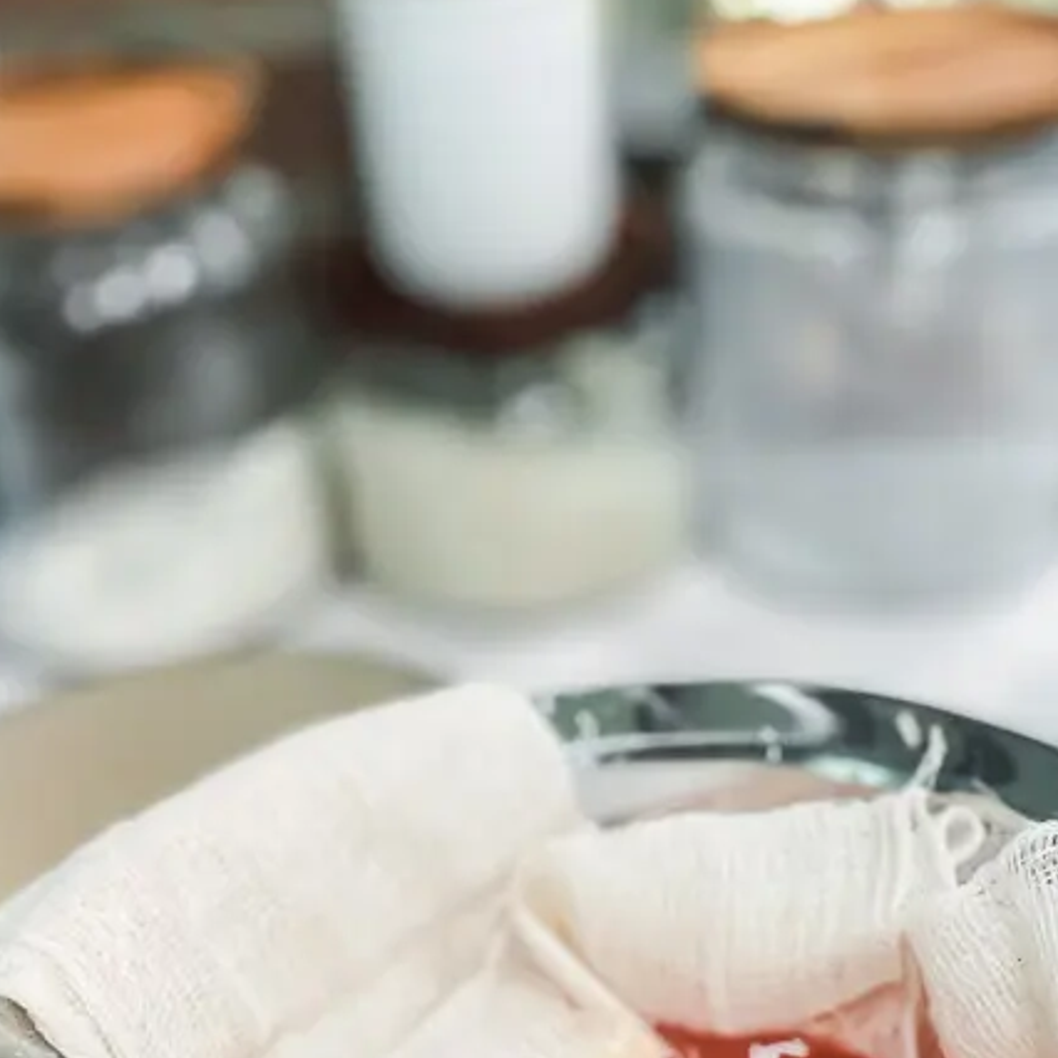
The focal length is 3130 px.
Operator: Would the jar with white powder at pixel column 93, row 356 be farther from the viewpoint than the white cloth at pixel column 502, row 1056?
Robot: yes
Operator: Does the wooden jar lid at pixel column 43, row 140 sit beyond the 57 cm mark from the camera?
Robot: yes
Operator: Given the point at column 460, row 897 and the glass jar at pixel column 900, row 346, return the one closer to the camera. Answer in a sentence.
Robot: Checking the point at column 460, row 897 against the glass jar at pixel column 900, row 346, the one with less depth is the point at column 460, row 897.
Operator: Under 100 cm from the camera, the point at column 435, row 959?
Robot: yes
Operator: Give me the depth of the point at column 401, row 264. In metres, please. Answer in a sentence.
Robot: Measured from the camera, the point at column 401, row 264 is 0.81 m away.
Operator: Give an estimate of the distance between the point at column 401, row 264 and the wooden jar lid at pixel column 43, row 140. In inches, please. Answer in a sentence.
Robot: A straight line from the point at column 401, row 264 to the wooden jar lid at pixel column 43, row 140 would be 4 in long.
